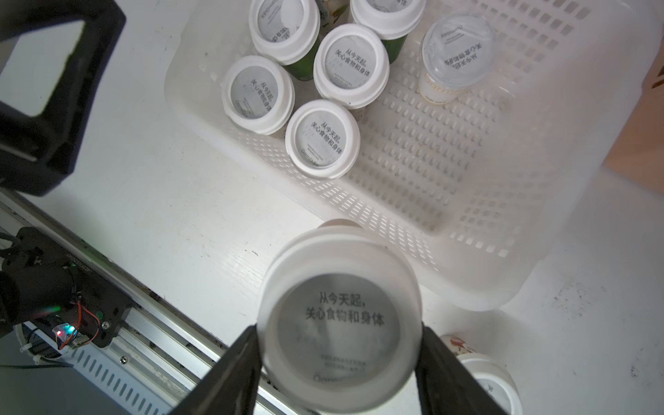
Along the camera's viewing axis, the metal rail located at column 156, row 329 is 0.315 meters out.
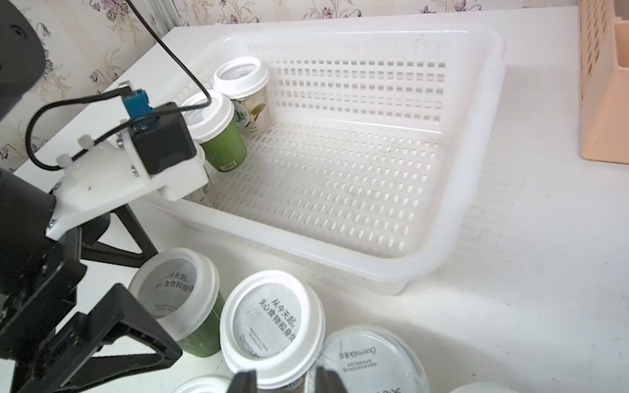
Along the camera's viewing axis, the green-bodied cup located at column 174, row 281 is 0.280 meters out.
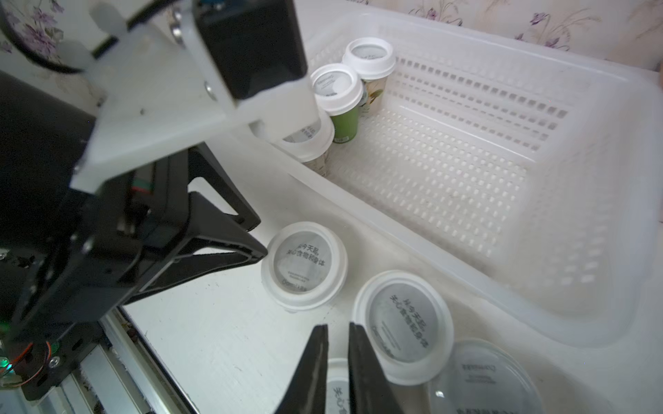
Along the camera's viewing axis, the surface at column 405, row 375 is 0.154 meters out.
